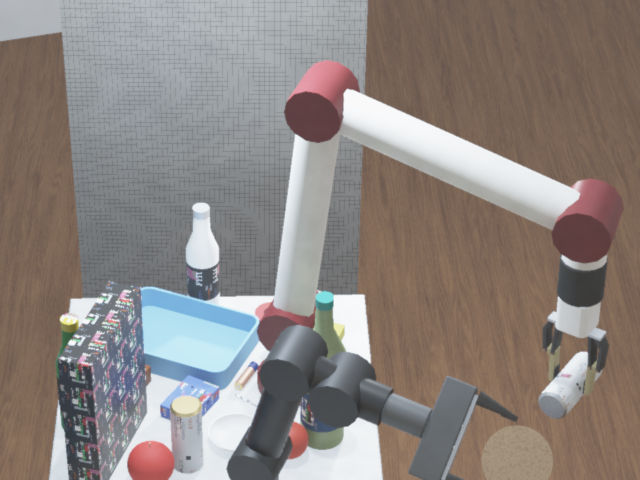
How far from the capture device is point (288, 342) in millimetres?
2592

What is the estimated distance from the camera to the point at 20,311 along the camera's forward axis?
4.752m

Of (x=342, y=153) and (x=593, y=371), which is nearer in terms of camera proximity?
(x=593, y=371)

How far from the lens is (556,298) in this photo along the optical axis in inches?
190.37

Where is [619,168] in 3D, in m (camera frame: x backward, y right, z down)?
(-5.368, 0.916, -0.219)

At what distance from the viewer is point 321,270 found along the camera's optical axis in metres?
3.685

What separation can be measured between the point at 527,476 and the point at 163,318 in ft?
3.149

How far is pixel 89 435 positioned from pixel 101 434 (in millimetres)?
25

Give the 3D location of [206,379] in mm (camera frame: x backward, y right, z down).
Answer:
(-3114, -201, 247)

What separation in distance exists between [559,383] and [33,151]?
9.362 feet

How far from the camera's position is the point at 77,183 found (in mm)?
3532

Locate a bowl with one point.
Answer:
[229,430]

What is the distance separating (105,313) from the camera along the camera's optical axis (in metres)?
2.856

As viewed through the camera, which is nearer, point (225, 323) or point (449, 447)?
point (449, 447)

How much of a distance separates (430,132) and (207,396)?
665 millimetres

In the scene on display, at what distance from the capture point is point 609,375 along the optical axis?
4.573m

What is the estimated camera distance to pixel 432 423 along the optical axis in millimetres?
2579
